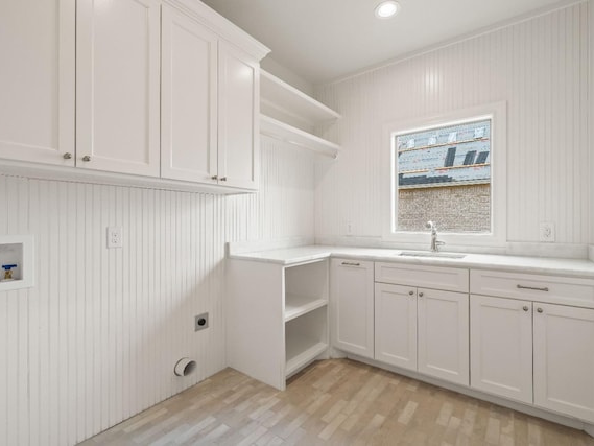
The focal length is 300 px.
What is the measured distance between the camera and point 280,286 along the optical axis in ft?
6.56

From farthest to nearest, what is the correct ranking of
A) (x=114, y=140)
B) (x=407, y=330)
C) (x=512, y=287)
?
(x=407, y=330) > (x=512, y=287) > (x=114, y=140)

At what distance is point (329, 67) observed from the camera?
111 inches

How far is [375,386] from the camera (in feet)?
6.70

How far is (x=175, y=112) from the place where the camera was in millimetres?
1600

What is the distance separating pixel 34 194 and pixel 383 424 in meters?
2.11

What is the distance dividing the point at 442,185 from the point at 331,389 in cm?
184

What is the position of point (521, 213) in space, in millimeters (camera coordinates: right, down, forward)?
(1621, -68, 2121)

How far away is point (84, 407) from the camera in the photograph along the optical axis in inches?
62.0

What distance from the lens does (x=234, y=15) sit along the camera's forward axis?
217 centimetres

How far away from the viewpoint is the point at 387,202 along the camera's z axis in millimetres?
2731

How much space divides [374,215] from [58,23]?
7.91 feet

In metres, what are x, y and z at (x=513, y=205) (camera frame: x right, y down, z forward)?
(1.58, -0.13, 2.16)

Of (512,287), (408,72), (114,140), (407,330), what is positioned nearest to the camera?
(114,140)

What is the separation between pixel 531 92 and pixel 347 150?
4.86 feet

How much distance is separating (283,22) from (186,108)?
3.73 ft

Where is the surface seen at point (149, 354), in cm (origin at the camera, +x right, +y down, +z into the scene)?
(-89, 80, 185)

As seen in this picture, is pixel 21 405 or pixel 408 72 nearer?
pixel 21 405

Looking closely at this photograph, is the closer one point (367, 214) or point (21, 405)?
point (21, 405)

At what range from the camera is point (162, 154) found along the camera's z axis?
1529 millimetres

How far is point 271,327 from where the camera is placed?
2043 mm

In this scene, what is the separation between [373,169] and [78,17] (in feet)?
7.43

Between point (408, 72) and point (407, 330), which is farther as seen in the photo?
point (408, 72)
